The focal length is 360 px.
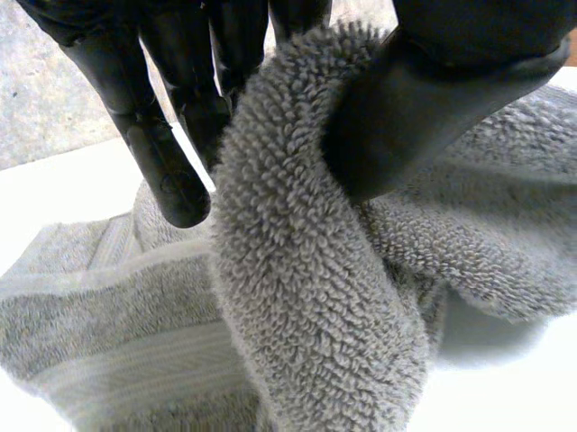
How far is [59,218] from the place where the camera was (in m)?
0.364

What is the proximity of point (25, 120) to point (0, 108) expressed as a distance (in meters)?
0.031

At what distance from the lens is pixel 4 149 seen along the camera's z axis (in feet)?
1.730

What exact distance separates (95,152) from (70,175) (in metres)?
0.089

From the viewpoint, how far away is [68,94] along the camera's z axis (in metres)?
0.545

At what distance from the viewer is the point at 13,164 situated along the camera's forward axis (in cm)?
54.1

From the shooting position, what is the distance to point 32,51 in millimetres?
503

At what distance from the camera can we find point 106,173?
46.7 centimetres

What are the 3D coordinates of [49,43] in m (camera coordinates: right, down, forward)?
(-0.349, -0.256, 0.510)

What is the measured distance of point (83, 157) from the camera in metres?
0.544

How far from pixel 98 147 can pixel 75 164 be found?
69 millimetres

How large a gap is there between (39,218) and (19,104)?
260 millimetres

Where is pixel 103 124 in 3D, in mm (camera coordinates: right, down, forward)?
(-311, -158, 588)

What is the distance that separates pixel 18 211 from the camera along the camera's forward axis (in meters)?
0.395

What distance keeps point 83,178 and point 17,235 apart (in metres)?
0.136

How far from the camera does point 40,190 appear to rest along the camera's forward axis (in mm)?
443

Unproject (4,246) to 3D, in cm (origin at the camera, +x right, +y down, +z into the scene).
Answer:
(-26.7, 2.5, 32.8)

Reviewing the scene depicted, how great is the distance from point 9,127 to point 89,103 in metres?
0.116
